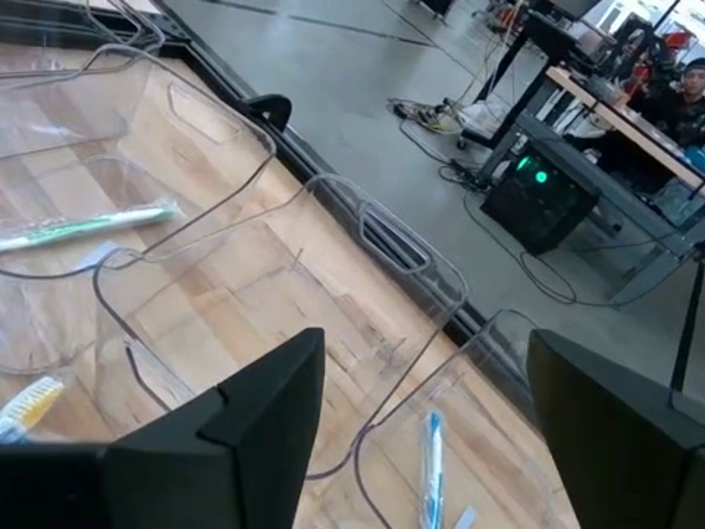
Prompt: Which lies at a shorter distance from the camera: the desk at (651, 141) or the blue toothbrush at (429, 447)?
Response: the blue toothbrush

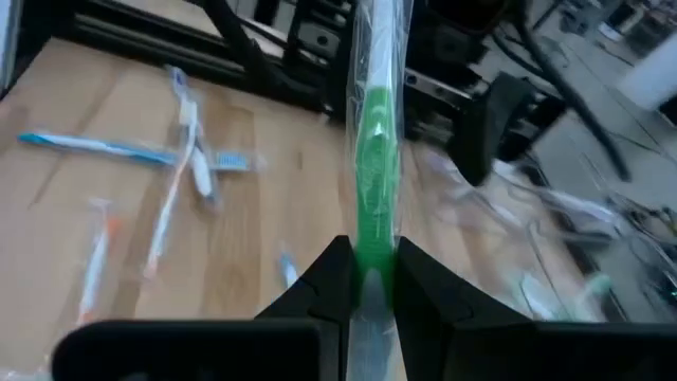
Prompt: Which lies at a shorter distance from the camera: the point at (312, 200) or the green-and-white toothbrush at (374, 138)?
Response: the green-and-white toothbrush at (374, 138)

